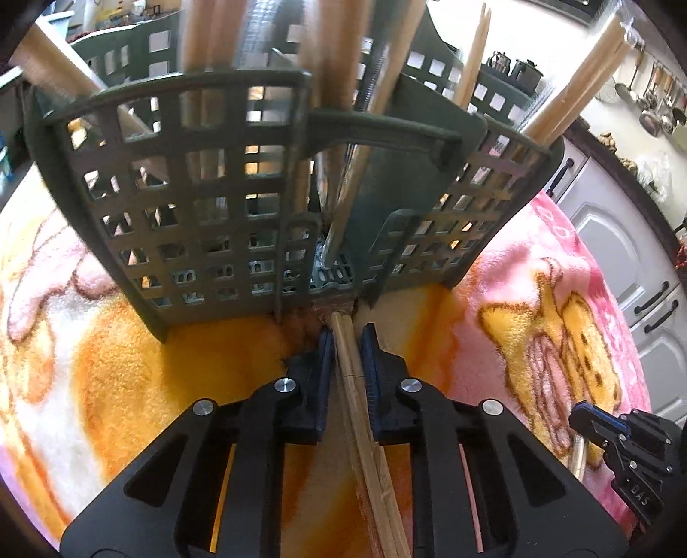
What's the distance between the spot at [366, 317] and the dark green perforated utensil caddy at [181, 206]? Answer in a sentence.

From the spot at [366, 317] to the dark green perforated utensil caddy at [181, 206] it is 3.8 in.

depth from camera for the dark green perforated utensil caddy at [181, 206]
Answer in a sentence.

In camera coordinates, the dark green perforated utensil caddy at [181, 206] has a depth of 2.2 in.

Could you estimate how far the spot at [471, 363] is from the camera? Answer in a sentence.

The camera is separated from the spot at [471, 363] by 5.0 in.

